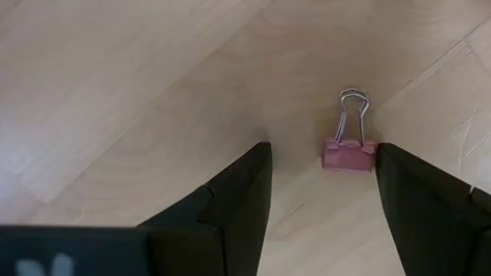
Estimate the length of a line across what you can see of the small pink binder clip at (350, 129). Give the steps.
Real size ≈ 2.7 cm
Endpoints: (347, 170), (355, 88)
Apparent size = √((355 − 347)² + (170 − 88)²) = 82 px
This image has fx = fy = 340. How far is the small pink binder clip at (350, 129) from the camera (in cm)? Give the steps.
Depth = focal length × real size ÷ apparent size = 340 × 2.7 ÷ 82 = 11.2 cm
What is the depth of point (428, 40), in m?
0.103
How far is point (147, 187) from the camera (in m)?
0.111
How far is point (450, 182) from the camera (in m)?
0.074
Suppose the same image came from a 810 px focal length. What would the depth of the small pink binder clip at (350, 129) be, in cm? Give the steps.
Depth = focal length × real size ÷ apparent size = 810 × 2.7 ÷ 82 = 26.7 cm
